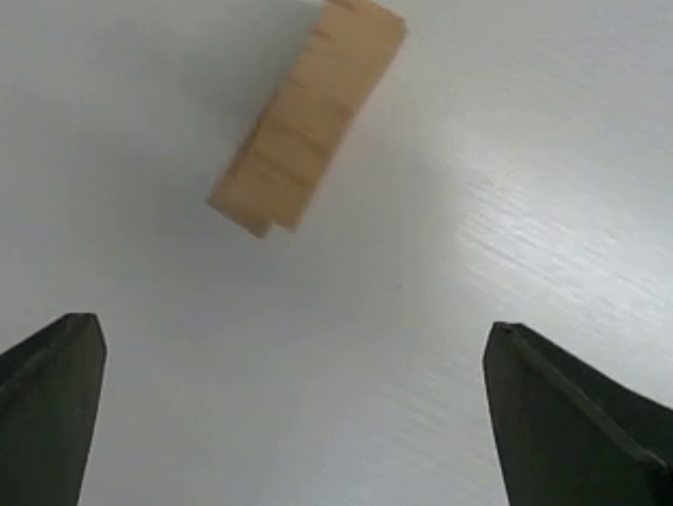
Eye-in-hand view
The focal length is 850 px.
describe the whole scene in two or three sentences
A tan, wood-like stack or row of pieces sits at an angle near the top of the view, on a pale, slightly shiny surface. Two dark gripper jaws come in from the lower left and lower right, with nothing held between them. The rest of the surface is clear, with a bright reflection on the right.
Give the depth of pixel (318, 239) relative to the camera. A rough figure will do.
36cm
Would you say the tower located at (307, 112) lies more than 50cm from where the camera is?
no
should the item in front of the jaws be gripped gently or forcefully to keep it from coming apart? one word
Gently
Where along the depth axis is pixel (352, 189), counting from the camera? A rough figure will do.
36cm
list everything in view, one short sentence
A tan, wood-like stack or row of pieces, a pale grey-white surface, and two dark gripper jaws.
